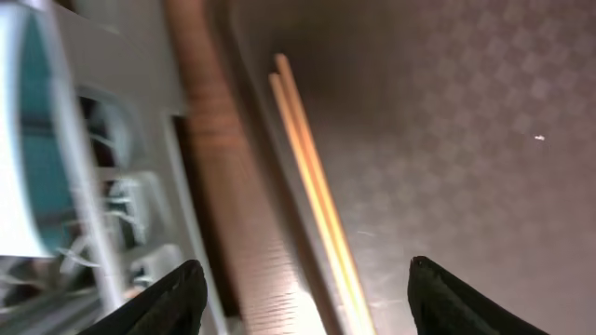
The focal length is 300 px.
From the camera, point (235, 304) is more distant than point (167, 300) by 0.140 meters.
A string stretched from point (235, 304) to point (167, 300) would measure 0.155 meters.
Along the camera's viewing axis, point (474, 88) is 0.202 meters out.
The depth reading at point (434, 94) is 0.203 meters.
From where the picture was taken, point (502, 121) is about 0.201 meters away.
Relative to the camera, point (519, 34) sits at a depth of 0.198 meters.
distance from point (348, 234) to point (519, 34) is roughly 0.175 meters
